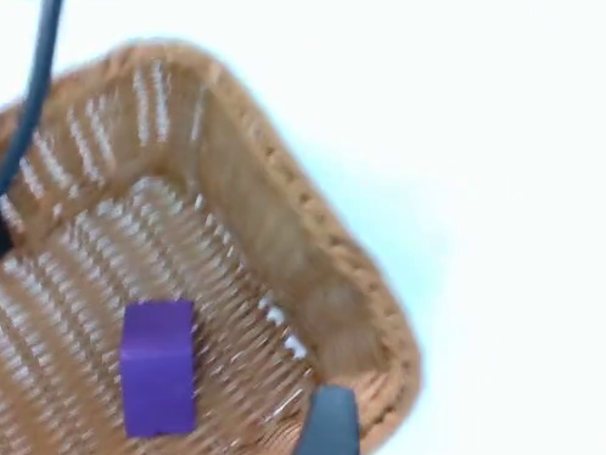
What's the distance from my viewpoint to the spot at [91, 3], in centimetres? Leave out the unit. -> 48.6
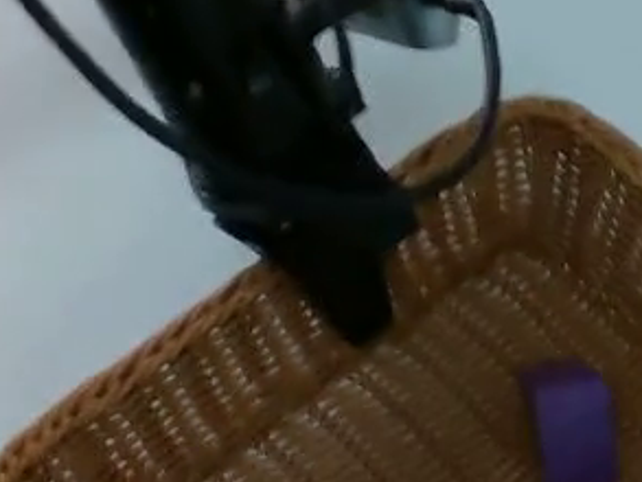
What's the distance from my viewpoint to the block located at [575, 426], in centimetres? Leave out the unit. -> 53.7
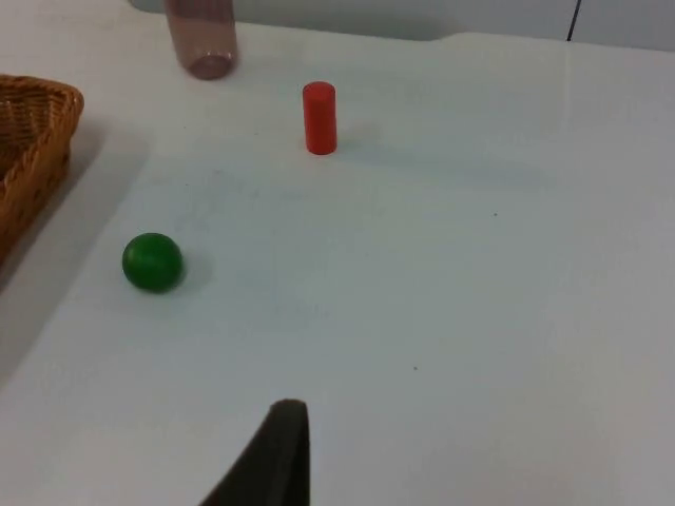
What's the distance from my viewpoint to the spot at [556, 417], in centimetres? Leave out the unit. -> 42.0
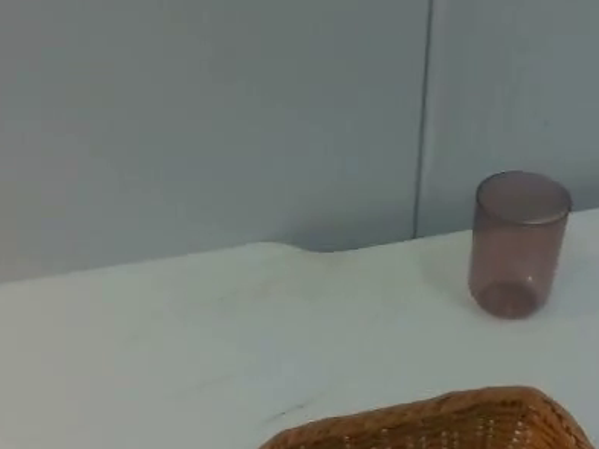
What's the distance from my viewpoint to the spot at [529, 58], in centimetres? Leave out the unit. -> 77.9
